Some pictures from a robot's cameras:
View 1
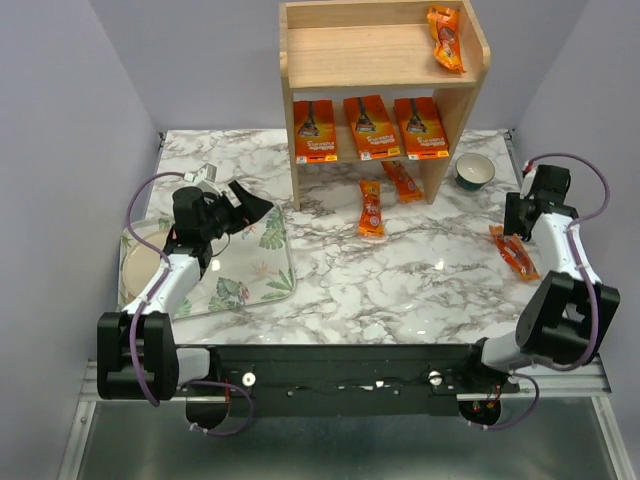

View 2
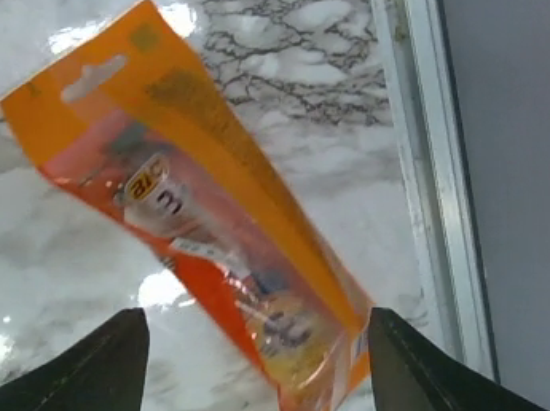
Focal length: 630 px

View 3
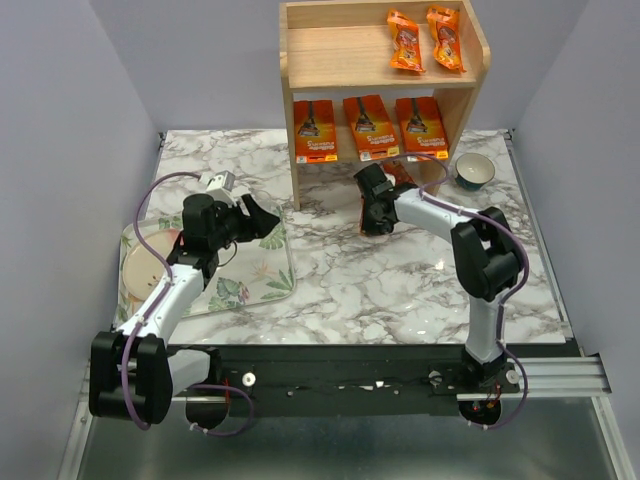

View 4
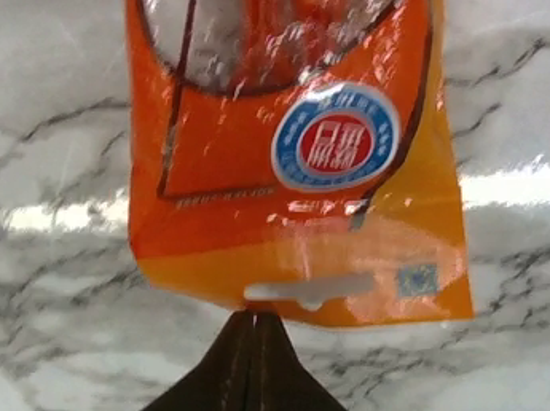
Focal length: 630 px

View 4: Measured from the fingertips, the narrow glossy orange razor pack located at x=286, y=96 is 6.0 cm away.
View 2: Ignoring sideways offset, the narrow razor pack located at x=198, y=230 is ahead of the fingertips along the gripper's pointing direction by 6.3 cm.
